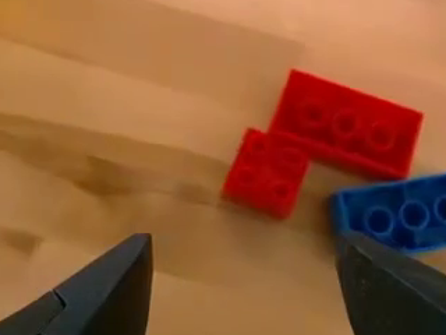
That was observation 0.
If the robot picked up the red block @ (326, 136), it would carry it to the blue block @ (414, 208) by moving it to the right in the frame.
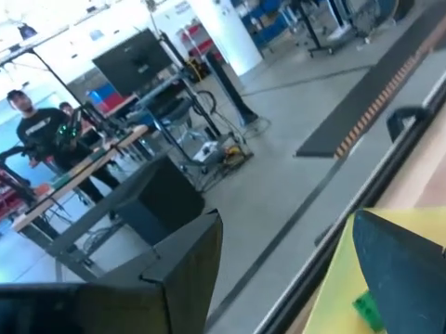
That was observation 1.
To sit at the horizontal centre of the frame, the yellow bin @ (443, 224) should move left.
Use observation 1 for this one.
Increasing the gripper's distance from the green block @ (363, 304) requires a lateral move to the left.
